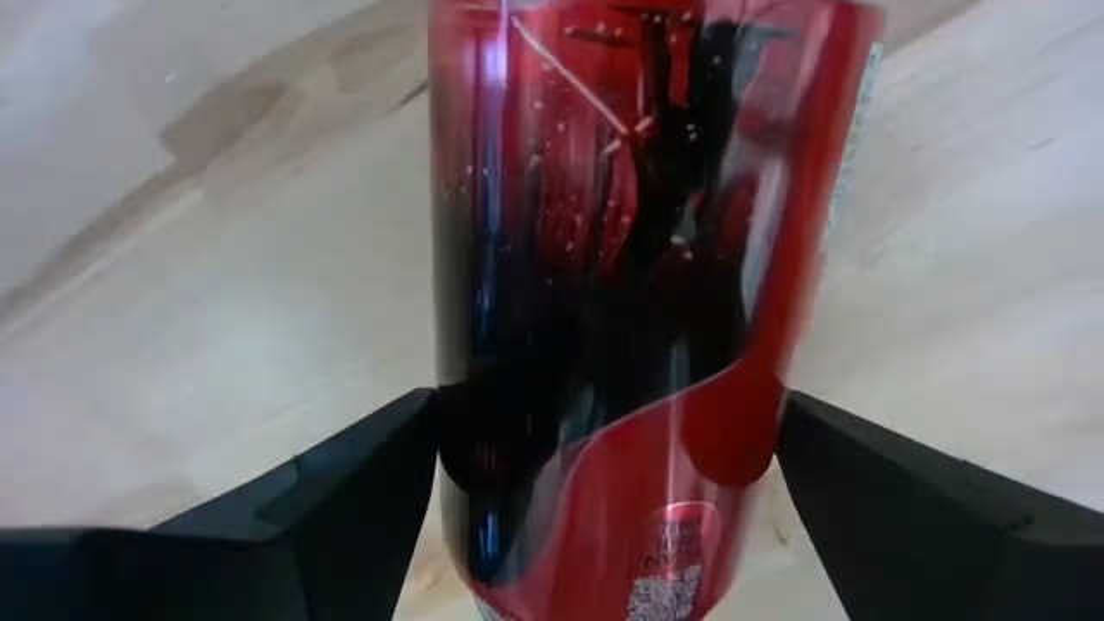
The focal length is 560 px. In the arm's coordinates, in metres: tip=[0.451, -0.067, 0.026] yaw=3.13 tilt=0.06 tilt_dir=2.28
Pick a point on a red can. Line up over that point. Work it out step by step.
Red can: at (649, 119)
Where the gripper would land: (609, 414)
Error right in the picture ≈ 0.001 m
Error up in the picture ≈ 0.055 m
Picture right, in the arm's axes = (cos(yaw), sin(yaw)) = (cos(3.13), sin(3.13)) = (-1.000, 0.012)
Picture up, in the arm's axes = (-sin(yaw), cos(yaw)) = (-0.012, -1.000)
Move = error right × picture right + error up × picture up = 0.001 × (-1.000, 0.012) + 0.055 × (-0.012, -1.000) = (-0.002, -0.055) m
New position = tip + move = (0.451, -0.067) + (-0.002, -0.055) = (0.449, -0.122) m
Length of the move = √((-0.002)² + (-0.055)²) = 0.055 m
Lined up already (within 0.02 m)? 0.055 ≥ 0.02, so no
